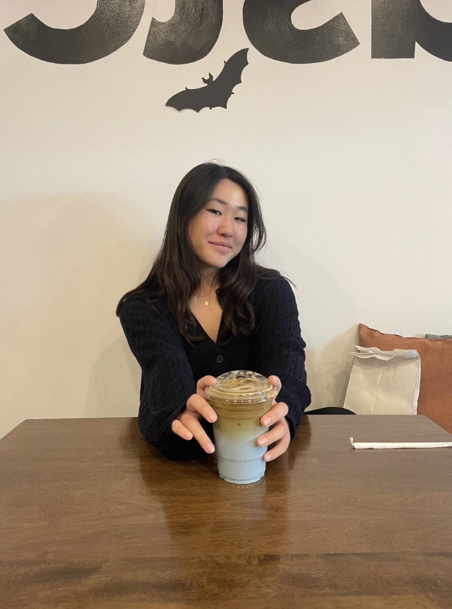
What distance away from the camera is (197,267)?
3.94 ft

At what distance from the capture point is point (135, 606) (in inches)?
16.1

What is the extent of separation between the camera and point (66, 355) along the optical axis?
1517mm

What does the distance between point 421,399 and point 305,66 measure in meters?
1.21

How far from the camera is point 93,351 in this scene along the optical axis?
1.52m

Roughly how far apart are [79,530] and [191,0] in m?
1.56

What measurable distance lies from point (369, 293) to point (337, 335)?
0.65 feet

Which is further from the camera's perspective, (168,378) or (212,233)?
(212,233)

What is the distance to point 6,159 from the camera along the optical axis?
143cm

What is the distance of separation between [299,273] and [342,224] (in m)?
0.24

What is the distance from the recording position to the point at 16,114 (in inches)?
55.7

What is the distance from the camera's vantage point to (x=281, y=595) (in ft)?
1.37

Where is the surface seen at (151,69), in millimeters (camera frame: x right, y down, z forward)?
(-256, -813, 1388)

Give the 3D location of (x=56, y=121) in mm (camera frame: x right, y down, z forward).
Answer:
(-597, -646, 1416)

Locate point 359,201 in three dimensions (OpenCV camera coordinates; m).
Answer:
(0.49, -0.38, 1.46)

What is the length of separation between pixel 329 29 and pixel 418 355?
1146 mm

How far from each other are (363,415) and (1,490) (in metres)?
0.72

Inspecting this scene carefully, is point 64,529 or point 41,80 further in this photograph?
point 41,80

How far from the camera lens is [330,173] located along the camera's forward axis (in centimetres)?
145

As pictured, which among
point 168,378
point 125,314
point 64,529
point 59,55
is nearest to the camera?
point 64,529

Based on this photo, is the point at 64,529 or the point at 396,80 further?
the point at 396,80

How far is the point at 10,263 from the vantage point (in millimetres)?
1475

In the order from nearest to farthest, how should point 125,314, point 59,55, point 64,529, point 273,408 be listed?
point 64,529, point 273,408, point 125,314, point 59,55
